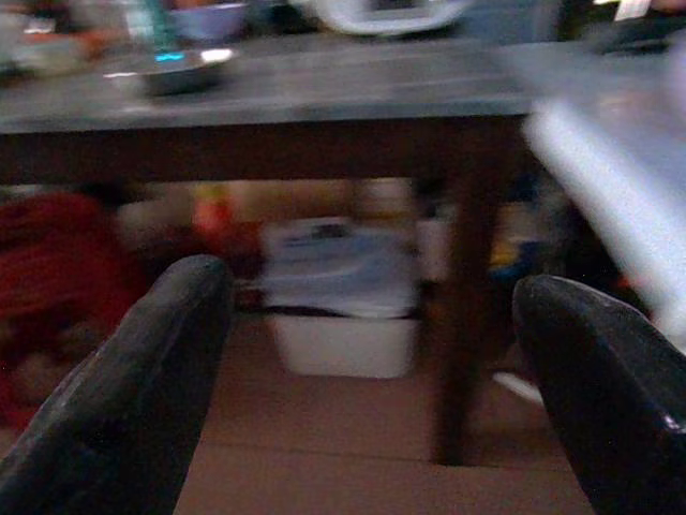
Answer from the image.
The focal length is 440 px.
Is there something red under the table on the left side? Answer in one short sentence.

Yes, there is a bundle of something red there.

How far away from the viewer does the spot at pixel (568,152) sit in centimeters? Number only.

32.6

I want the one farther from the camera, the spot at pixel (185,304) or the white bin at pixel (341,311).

white bin at pixel (341,311)

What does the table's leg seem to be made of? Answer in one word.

Wood

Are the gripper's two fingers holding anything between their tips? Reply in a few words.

No, nothing held

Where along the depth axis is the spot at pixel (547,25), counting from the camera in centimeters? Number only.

90.4

